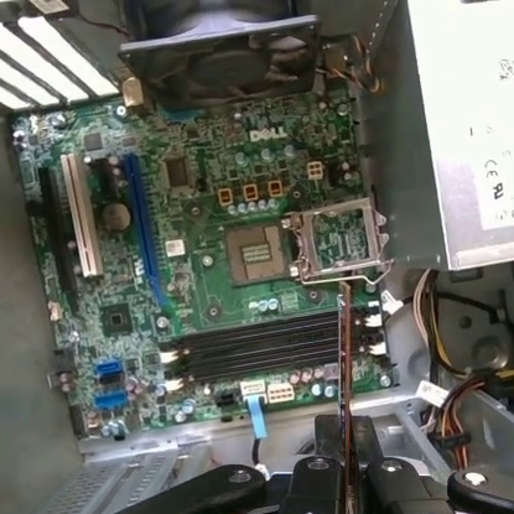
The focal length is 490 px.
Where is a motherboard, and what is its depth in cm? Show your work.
Position in the image: (200, 235)
Endpoints: (43, 279), (379, 229)
Apparent span = sqrt((379 - 43)**2 + (279 - 229)**2) = 340 px
Real span ~ 24.7 cm
Distance = focal length * real span / apparent span = 490 * 24.7 / 340 = 35.6 cm
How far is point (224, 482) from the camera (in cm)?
10.8
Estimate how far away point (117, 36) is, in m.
0.26
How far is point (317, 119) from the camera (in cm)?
35.7
